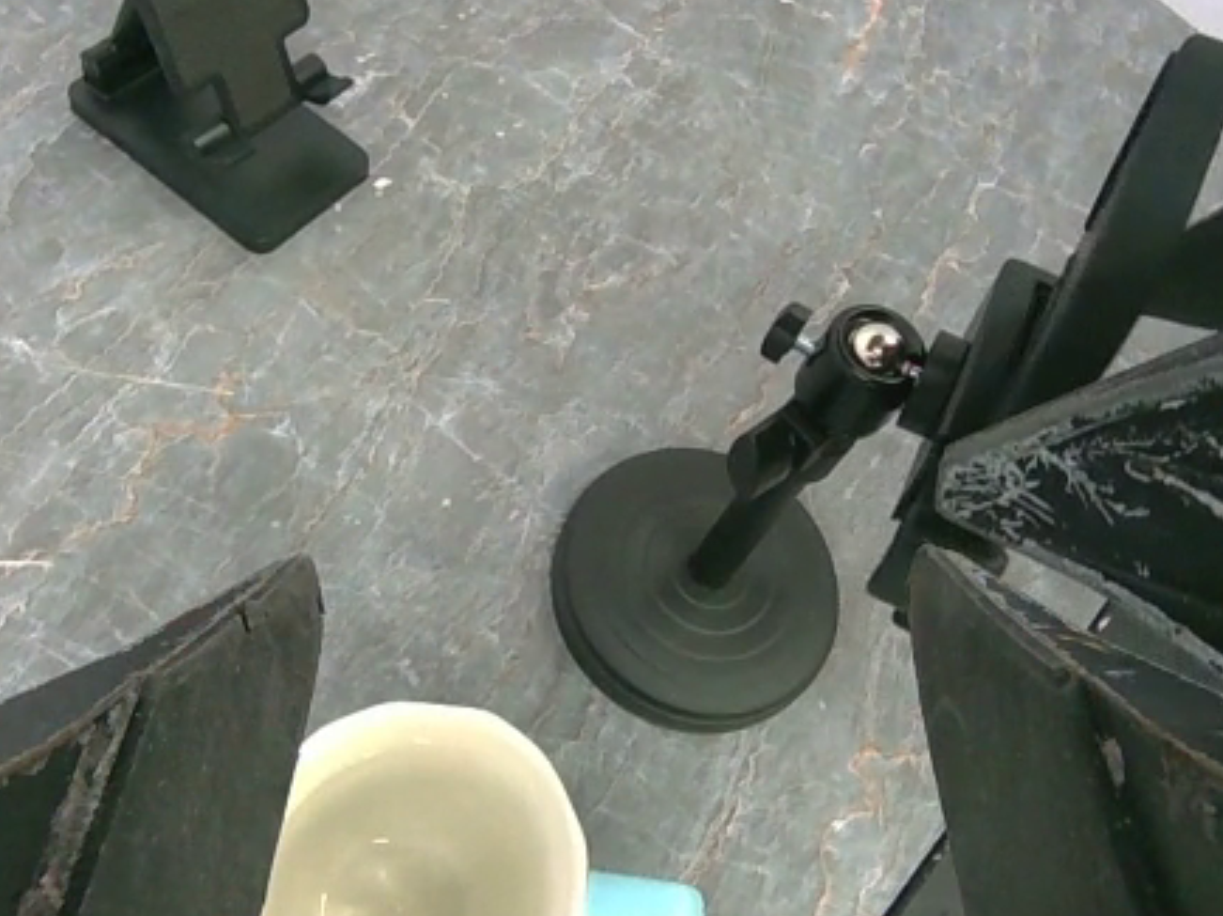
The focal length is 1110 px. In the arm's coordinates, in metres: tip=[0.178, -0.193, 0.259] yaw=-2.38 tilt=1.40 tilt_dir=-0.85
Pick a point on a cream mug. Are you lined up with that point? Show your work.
Cream mug: at (410, 886)
Where the gripper would land, going straight down: (492, 809)
Offset right in the image ≈ -0.018 m
Offset up in the image ≈ -0.012 m
Image right, in the arm's axes = (cos(yaw), sin(yaw)) = (cos(-2.38), sin(-2.38)) = (-0.724, -0.690)
Image up, in the arm's axes = (-sin(yaw), cos(yaw)) = (0.690, -0.724)
Move = offset right * image right + offset up * image up = -0.018 * (-0.724, -0.690) + (-0.012) * (0.690, -0.724) = (0.005, 0.021) m
Target = tip + move = (0.178, -0.193) + (0.005, 0.021) = (0.183, -0.172) m
Distance to move = sqrt(0.005^2 + 0.021^2) = 0.022 m
Lined up (within 0.02 m)? 0.022 >= 0.02, so no
